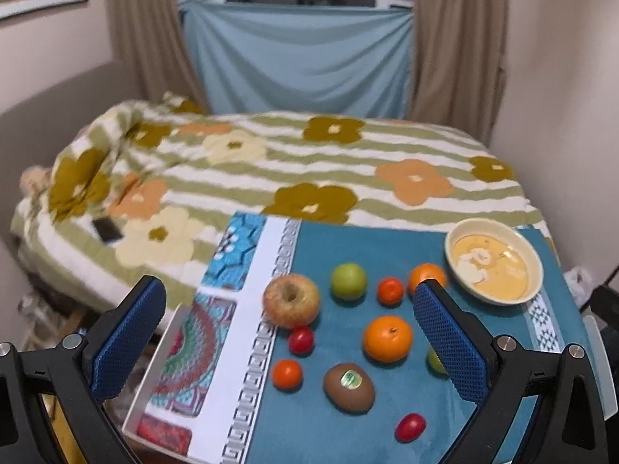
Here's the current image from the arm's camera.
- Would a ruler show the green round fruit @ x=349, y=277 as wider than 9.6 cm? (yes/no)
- no
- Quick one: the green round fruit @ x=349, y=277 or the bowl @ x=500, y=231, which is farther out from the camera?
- I'd go with the bowl.
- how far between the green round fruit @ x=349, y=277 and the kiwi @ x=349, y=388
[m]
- It comes to 0.152 m.
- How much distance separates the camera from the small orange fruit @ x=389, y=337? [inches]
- 11.7 in, roughly.
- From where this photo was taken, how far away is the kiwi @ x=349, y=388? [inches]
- Around 10.1 in.
